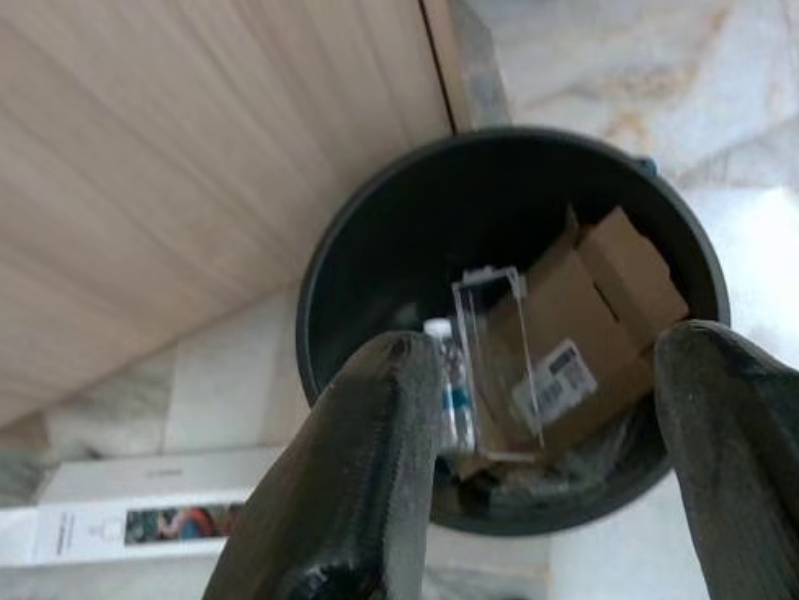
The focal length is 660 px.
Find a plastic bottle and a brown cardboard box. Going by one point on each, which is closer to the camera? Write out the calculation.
Plastic bottle: pixel (461, 437), depth: about 63.9 cm
Brown cardboard box: pixel (602, 298), depth: about 53.9 cm
Comparison: 53.9 < 63.9
Answer: brown cardboard box
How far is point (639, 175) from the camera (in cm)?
46.6
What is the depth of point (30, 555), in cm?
65.9
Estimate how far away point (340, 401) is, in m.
0.07
